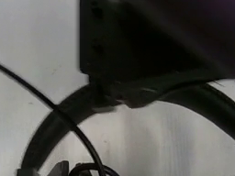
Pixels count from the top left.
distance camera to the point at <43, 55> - 313 millimetres
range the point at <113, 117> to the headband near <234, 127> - 117 millimetres
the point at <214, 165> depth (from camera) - 332 millimetres
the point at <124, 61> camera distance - 161 millimetres
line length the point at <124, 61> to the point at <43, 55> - 167 millimetres
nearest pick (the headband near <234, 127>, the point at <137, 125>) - The headband near <234, 127>
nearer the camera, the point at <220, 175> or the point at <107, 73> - The point at <107, 73>
